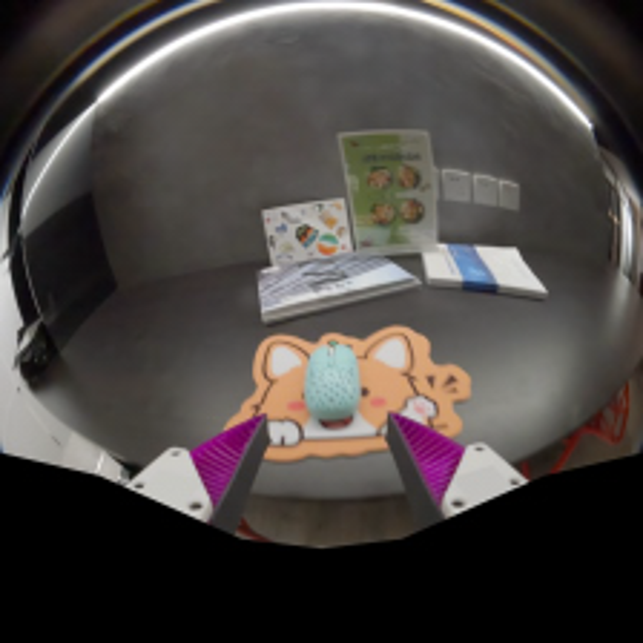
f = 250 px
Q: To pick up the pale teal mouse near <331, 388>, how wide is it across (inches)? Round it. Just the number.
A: 2
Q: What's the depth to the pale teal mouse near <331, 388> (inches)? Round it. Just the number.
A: 10
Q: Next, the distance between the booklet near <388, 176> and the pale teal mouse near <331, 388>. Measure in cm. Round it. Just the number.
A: 48
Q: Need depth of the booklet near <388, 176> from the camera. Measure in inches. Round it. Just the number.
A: 19
